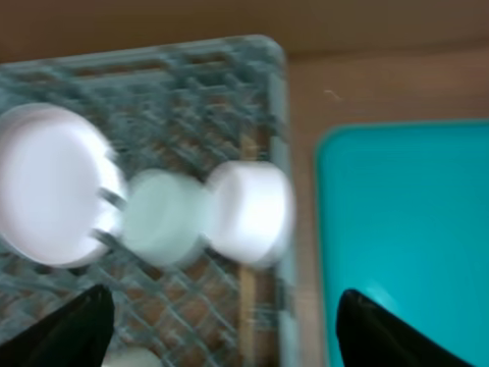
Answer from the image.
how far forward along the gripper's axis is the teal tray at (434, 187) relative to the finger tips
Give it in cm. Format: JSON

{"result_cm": 31.6}

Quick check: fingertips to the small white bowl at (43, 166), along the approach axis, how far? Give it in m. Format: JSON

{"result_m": 0.285}

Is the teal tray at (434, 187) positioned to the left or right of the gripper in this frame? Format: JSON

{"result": "right"}

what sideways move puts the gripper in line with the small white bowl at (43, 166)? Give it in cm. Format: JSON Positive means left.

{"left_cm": 21.5}

